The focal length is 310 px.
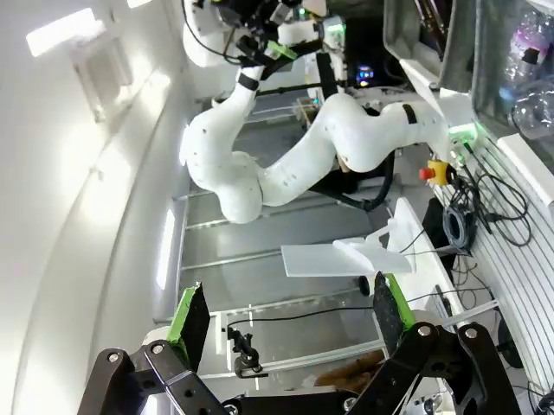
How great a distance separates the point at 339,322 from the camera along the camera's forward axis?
267.6 centimetres

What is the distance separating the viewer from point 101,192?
216.9 cm

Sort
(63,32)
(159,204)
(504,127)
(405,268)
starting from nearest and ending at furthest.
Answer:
(504,127), (405,268), (63,32), (159,204)

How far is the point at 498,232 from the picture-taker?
0.683m

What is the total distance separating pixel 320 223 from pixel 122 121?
2.268m

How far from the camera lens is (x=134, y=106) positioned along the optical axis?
2757 mm

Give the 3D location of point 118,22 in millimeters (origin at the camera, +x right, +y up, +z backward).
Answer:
(-1533, 1853, -2384)

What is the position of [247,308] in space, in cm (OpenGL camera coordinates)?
(-26.0, -83.9, -270.0)

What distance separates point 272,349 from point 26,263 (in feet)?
6.613

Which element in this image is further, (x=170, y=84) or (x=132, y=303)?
(x=170, y=84)

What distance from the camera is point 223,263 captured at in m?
3.105

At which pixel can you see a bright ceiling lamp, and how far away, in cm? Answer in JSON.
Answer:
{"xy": [61, 29], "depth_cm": 158.1}

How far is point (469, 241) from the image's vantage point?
0.831 meters

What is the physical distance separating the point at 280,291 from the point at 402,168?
155.5 cm

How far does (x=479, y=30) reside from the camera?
1.063ft

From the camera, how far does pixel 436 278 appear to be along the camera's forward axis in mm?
872

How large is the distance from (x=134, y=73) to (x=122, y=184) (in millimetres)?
1213

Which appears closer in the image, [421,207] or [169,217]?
[421,207]
